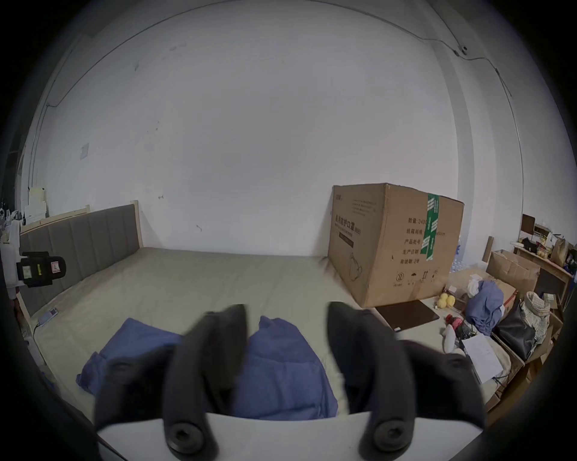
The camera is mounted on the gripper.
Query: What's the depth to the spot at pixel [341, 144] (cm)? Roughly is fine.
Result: approximately 103 centimeters
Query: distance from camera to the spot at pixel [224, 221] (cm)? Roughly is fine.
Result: approximately 111 centimeters
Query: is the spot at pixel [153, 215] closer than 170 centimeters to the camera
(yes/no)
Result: yes
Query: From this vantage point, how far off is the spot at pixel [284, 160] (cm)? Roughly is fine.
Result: approximately 104 centimeters
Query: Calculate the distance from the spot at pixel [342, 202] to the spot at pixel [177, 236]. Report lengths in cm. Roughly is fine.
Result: approximately 117 centimeters
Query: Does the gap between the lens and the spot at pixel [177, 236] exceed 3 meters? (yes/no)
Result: no
